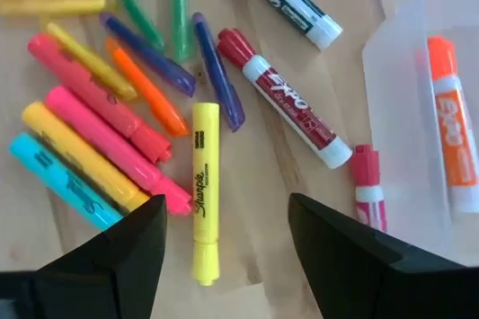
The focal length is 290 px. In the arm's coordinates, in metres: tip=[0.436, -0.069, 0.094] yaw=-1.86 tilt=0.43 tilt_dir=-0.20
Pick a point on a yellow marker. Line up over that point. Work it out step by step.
Yellow marker: at (205, 190)
Going straight down, the gripper lands at: (225, 195)
Error right in the picture: about -0.013 m
Error up in the picture: about 0.003 m
Picture right, in the arm's axes = (cos(yaw), sin(yaw)) = (cos(-1.86), sin(-1.86)) = (-0.285, -0.958)
Picture up, in the arm's axes = (-sin(yaw), cos(yaw)) = (0.958, -0.285)
Move = error right * picture right + error up * picture up = -0.013 * (-0.285, -0.958) + 0.003 * (0.958, -0.285) = (0.007, 0.012) m
New position = tip + move = (0.436, -0.069) + (0.007, 0.012) = (0.443, -0.057) m
Length of the move = sqrt(0.007^2 + 0.012^2) = 0.014 m
Lined up before the move (within 0.02 m)? 0.014 < 0.02, so yes
